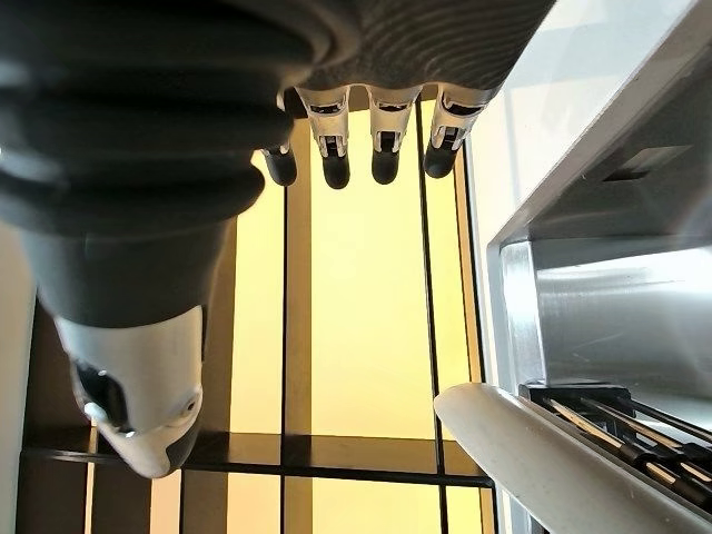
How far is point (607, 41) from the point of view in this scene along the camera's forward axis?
121 mm

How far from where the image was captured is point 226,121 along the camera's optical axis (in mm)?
52

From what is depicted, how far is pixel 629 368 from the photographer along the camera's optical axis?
1.166ft

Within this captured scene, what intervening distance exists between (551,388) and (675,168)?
0.635 feet

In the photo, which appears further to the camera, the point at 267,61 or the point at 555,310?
the point at 555,310

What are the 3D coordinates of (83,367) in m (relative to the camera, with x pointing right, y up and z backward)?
(-0.044, -0.014, -0.060)

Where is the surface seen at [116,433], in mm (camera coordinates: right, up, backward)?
(-43, -29, -67)

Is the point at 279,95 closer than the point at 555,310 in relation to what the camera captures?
Yes

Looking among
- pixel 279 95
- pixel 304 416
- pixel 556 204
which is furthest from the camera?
pixel 304 416

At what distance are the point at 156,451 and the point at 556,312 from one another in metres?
0.395

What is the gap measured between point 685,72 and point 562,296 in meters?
0.304

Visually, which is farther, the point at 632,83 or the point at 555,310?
the point at 555,310

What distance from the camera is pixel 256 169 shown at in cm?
6.3

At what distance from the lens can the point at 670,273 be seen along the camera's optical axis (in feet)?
1.166

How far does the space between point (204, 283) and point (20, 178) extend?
0.092 feet

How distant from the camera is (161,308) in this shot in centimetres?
5.9

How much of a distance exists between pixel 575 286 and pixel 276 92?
0.404m

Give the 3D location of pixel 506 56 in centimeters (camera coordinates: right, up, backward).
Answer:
(3.6, 4.9, -7.6)

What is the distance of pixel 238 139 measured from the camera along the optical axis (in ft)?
0.180

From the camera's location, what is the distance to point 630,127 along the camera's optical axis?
5.45 inches

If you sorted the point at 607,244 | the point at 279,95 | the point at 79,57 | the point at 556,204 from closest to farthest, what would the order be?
the point at 79,57 → the point at 279,95 → the point at 556,204 → the point at 607,244

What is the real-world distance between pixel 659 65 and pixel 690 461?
0.161m

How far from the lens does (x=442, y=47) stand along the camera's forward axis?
0.072m
